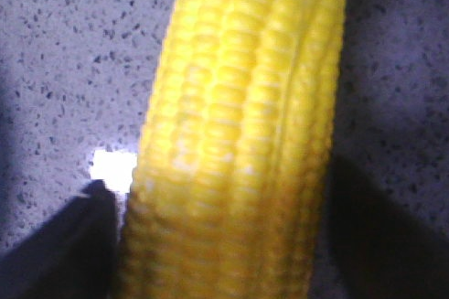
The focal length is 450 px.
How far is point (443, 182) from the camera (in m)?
0.13
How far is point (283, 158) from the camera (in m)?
0.10
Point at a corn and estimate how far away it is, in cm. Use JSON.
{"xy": [222, 217], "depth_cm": 9.9}
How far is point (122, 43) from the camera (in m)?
0.16
